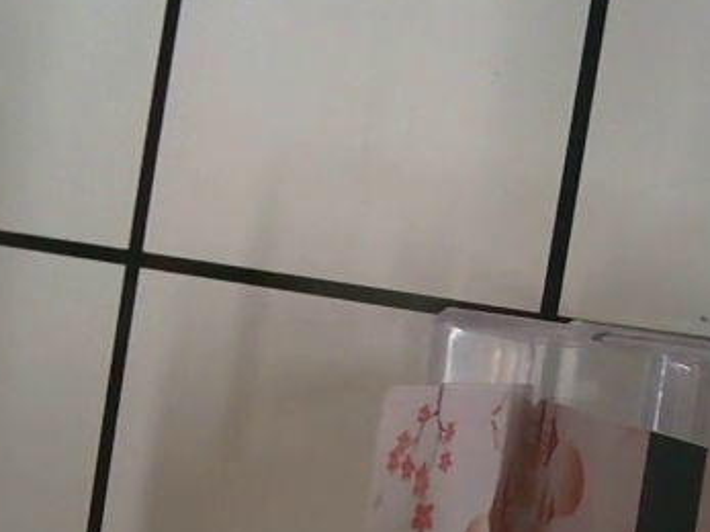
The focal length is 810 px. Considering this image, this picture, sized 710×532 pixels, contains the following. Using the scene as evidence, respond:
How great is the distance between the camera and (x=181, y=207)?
0.652ft

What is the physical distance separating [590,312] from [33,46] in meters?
0.151

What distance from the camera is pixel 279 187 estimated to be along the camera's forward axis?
0.636ft

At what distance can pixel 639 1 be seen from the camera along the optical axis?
0.179m

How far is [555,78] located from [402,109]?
0.035 meters

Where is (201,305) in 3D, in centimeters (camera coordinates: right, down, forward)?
(-3.7, 1.0, 19.6)

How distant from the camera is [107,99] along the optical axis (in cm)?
20.5

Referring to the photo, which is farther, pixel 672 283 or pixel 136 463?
pixel 136 463

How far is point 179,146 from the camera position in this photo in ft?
0.657

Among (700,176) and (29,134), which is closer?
(700,176)

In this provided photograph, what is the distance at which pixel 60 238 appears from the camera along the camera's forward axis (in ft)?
0.674

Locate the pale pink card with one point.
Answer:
(445, 496)

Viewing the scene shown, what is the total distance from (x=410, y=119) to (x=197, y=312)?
6.8 cm

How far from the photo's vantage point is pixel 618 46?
0.179 meters

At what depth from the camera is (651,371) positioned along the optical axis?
0.170m

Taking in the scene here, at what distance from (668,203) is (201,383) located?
0.375 feet

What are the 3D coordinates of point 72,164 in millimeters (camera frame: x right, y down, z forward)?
(-70, -25, 206)
